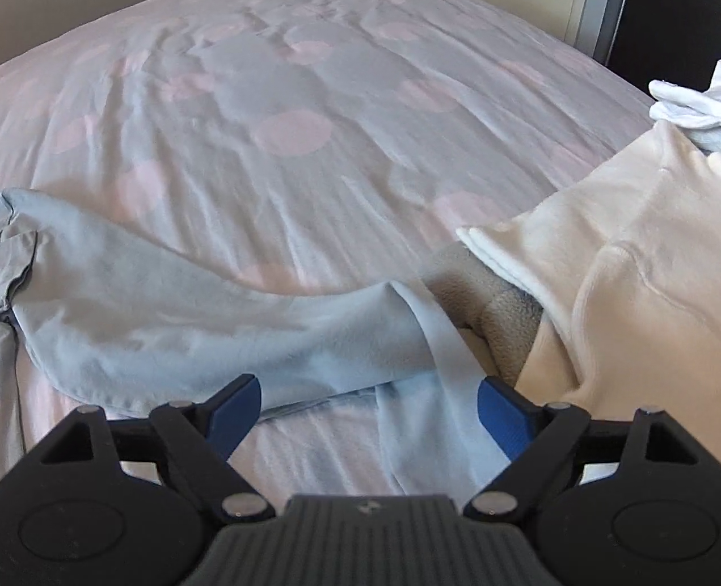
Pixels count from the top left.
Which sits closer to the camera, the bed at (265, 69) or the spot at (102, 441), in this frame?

Pretty sure it's the spot at (102, 441).

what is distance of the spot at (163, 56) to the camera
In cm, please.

49.8 centimeters or so.

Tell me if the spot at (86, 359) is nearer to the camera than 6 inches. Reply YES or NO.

NO

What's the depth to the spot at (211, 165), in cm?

33.8 centimeters or so.

